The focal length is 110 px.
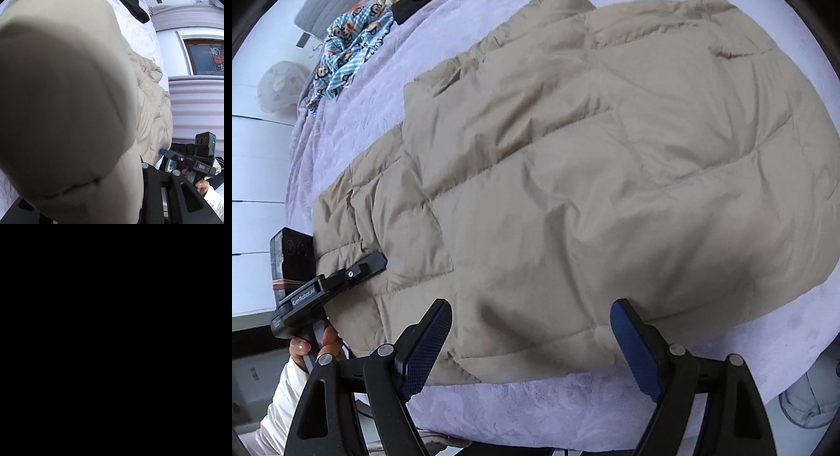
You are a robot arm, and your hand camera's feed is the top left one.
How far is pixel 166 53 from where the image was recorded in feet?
4.081

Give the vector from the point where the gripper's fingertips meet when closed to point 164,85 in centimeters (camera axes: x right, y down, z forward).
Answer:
(40.1, -24.4, 59.5)

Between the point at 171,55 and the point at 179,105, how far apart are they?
751mm

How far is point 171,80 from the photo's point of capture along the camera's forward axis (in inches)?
44.68

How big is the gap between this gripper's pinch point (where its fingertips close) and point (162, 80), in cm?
69.8

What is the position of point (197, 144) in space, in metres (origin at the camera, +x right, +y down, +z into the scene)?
(0.248, 0.089, 0.224)

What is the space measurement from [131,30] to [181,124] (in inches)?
46.04

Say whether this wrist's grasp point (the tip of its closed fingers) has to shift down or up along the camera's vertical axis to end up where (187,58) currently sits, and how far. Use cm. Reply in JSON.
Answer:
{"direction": "up", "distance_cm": 79.8}

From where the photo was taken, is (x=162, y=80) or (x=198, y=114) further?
(x=198, y=114)

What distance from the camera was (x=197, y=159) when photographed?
0.189 m

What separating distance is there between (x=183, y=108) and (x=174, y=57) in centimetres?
74.5

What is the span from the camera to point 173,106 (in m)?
1.153

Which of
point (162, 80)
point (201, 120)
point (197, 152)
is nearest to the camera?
point (197, 152)

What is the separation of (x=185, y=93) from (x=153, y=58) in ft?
2.645

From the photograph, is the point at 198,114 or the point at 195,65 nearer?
the point at 198,114

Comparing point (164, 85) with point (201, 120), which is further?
point (201, 120)

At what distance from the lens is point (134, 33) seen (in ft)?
1.265

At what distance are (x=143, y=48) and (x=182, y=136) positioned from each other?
1.130m

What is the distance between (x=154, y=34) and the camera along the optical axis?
2.370 ft

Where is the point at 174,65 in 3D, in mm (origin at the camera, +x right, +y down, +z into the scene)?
(864, -657, 1199)

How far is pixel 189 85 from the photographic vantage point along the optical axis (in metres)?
1.000

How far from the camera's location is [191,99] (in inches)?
39.77

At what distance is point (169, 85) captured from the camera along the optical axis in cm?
115.9

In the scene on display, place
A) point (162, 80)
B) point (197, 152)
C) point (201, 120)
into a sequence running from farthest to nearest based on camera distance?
point (201, 120), point (162, 80), point (197, 152)

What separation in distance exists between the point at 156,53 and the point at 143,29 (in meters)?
0.221

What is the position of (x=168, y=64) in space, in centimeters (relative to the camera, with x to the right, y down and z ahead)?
(79.4, -68.0, 124.2)
